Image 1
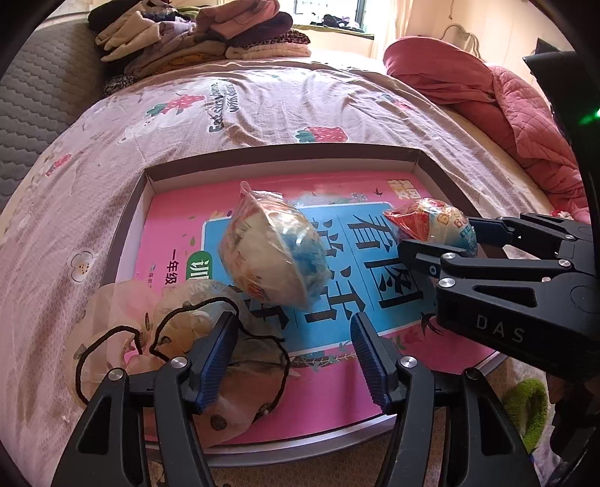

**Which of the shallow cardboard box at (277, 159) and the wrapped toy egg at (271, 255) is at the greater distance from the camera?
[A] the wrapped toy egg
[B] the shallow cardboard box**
B

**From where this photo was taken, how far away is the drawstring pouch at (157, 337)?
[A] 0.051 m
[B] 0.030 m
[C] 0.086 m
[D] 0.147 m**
C

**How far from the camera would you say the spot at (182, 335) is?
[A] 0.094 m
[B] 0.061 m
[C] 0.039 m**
A

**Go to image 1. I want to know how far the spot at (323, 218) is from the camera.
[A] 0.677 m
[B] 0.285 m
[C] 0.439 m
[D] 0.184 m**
D

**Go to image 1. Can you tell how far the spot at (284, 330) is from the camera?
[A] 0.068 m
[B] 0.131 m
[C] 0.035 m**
B

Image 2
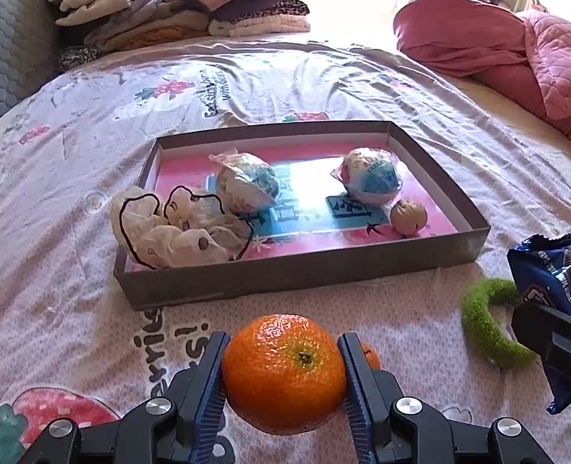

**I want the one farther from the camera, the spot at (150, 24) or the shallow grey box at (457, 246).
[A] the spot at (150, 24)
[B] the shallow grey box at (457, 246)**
A

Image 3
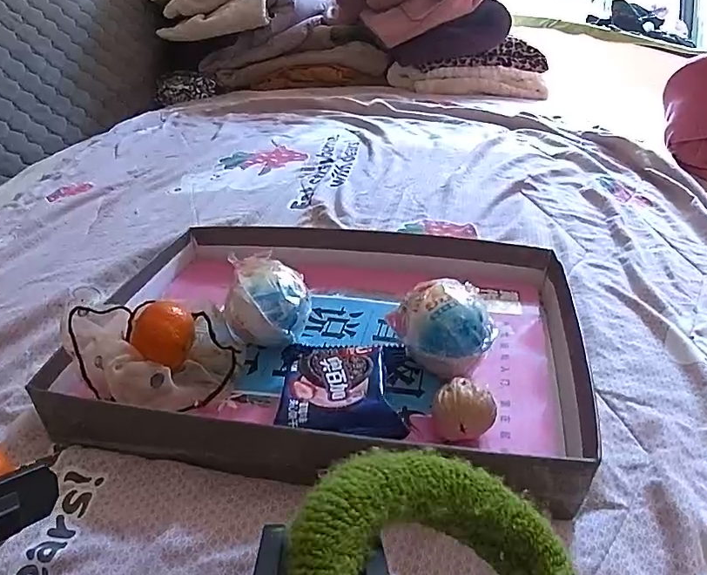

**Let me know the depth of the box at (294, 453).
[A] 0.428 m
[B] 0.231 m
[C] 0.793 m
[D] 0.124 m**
B

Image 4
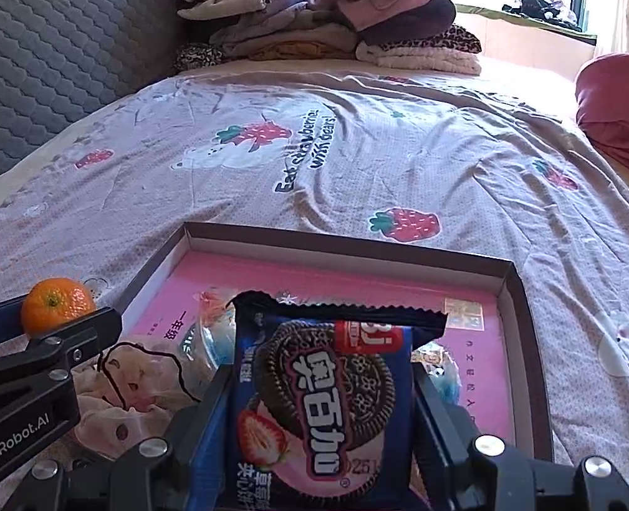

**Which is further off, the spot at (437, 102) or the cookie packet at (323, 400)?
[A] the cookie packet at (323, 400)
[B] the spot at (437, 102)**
B

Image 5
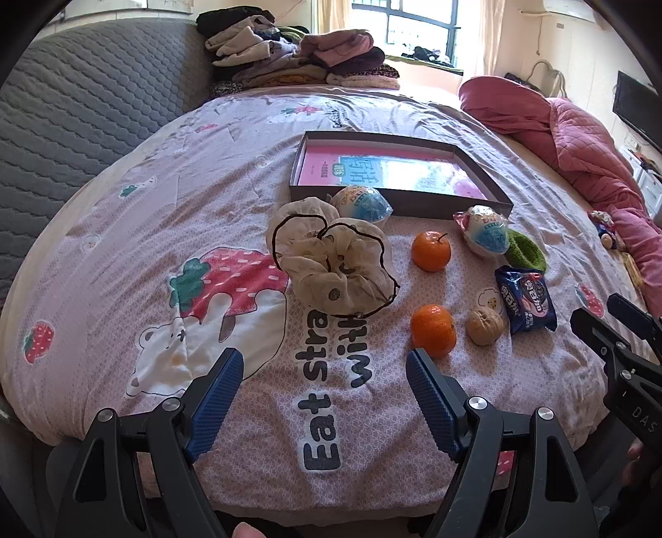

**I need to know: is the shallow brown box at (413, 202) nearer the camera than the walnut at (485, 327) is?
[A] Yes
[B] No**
B

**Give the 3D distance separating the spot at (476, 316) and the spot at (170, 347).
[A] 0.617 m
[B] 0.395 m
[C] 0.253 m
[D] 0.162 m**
C

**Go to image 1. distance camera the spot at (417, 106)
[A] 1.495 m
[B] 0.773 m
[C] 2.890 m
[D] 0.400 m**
D

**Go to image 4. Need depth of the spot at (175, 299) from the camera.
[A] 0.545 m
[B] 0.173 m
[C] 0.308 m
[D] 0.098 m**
C

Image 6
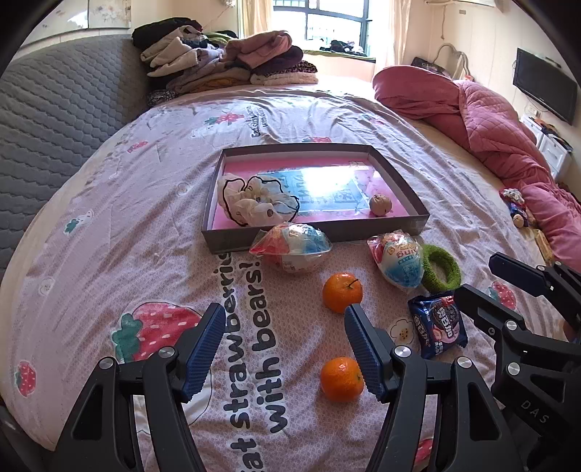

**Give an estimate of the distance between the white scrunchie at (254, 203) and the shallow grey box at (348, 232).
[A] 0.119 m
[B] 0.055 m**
A

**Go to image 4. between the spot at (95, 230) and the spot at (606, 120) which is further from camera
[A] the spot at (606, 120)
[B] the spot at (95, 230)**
A

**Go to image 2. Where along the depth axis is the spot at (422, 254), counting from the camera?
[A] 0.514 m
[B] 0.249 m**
B

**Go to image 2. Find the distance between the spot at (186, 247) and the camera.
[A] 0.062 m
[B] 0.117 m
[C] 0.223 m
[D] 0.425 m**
C

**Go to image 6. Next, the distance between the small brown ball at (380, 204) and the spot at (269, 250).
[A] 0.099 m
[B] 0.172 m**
B

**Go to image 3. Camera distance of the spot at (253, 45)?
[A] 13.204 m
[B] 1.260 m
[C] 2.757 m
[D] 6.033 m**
B

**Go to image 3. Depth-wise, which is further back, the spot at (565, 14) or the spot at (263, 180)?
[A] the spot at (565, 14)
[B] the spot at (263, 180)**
A

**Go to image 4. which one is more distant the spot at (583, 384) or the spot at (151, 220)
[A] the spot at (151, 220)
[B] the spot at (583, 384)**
A

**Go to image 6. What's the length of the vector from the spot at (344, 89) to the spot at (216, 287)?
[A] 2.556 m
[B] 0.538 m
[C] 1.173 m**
C

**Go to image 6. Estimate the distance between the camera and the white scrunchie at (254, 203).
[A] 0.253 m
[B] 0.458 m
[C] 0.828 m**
A

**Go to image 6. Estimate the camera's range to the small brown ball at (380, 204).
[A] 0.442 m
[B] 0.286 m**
B

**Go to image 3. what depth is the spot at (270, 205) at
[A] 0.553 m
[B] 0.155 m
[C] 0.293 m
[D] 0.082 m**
A

